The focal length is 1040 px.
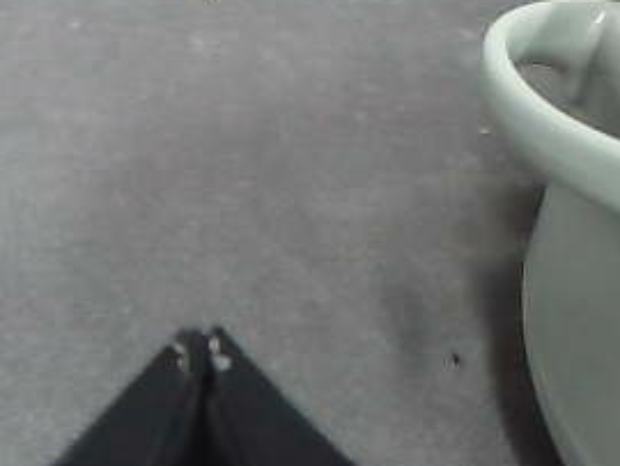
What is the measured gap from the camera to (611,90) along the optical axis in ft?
0.71

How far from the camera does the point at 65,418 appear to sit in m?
0.28

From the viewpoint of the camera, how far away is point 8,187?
0.36 meters

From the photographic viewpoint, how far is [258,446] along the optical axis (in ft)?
0.32

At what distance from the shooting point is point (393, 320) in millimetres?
325

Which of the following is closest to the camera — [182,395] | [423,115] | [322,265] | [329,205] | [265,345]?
[182,395]

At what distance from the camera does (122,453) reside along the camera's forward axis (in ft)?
0.32

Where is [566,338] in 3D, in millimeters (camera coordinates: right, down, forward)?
(59, 24, 252)

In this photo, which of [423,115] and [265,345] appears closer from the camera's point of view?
[265,345]

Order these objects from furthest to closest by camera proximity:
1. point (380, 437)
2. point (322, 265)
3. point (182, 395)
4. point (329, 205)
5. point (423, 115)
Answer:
point (423, 115) > point (329, 205) > point (322, 265) > point (380, 437) > point (182, 395)

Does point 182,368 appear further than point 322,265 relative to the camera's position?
No

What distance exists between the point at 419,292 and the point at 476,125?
0.363 feet

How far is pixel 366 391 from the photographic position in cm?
29.9

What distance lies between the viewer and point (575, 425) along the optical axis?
0.25 meters

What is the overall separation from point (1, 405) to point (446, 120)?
0.719 ft

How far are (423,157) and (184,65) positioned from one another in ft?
0.37

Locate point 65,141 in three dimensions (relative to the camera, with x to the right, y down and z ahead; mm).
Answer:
(-92, -35, 387)

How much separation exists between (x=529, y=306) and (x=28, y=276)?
15.1 centimetres

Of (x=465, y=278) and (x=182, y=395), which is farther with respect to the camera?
(x=465, y=278)

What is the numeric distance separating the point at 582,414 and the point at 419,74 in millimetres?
232

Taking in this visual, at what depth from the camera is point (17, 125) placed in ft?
1.29

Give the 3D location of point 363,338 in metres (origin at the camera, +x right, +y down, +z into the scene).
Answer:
(0.016, 0.031, 0.317)
